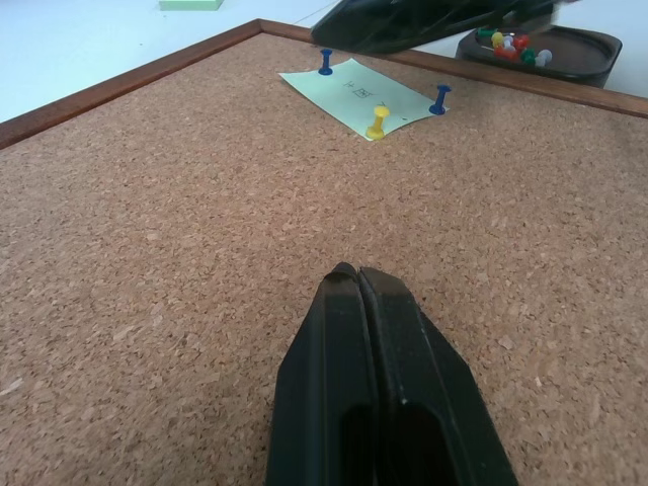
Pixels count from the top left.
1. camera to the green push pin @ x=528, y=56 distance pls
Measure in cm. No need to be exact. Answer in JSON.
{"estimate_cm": 24}
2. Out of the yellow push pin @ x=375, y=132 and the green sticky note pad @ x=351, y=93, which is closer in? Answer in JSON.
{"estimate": "yellow push pin"}
